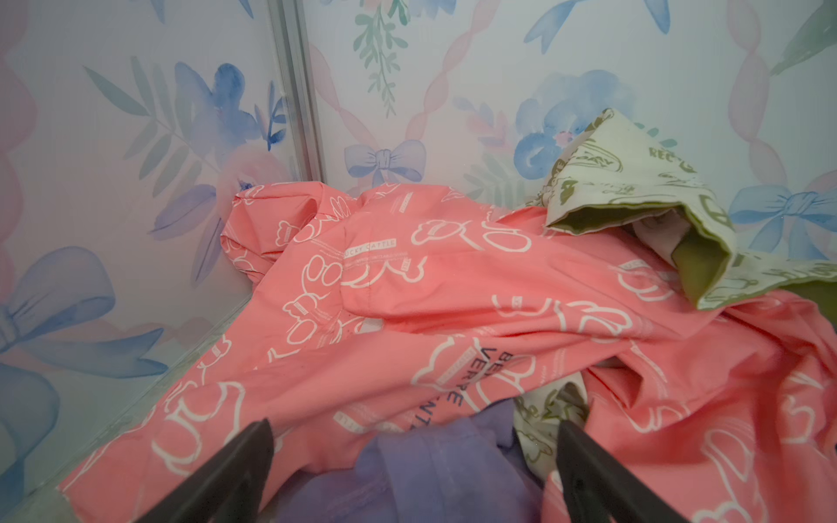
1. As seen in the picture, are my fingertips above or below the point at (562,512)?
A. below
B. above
B
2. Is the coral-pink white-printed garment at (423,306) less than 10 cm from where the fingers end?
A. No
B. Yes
B
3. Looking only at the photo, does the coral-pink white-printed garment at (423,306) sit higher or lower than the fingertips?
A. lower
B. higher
B
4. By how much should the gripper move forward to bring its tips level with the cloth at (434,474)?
0.005 m
